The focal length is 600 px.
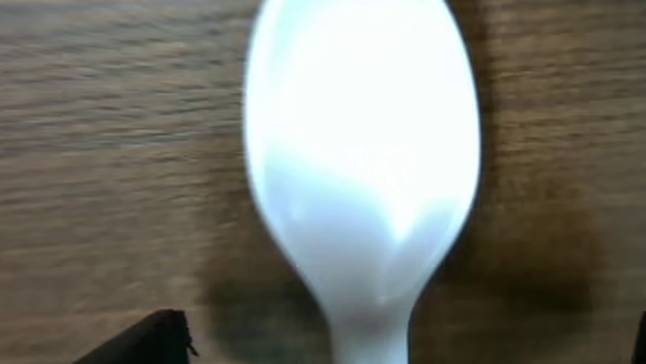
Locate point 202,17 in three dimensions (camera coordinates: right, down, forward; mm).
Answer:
(-17, -24, 86)

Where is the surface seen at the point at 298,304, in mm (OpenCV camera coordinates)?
(-4, 21, 108)

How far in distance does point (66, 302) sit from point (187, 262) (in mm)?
24

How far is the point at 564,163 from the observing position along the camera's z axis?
0.089m

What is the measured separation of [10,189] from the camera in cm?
10.5

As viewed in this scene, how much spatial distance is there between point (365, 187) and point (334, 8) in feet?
0.085

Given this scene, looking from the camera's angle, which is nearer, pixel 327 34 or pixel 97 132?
pixel 327 34

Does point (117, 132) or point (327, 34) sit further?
point (117, 132)

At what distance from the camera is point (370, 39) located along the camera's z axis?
0.076m

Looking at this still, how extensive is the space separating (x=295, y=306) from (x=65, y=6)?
6.0cm

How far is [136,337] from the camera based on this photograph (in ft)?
0.288

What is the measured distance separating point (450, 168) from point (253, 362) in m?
0.057

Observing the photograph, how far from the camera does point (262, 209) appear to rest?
0.090m

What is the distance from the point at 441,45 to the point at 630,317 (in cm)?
6.3

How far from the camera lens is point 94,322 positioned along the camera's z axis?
11.6cm

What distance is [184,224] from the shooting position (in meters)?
0.103

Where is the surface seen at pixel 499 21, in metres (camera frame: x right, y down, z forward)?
(0.025, -0.023, 0.080)

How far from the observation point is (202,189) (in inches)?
3.93

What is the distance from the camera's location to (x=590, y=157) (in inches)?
3.45

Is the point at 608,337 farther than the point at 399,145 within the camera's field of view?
Yes
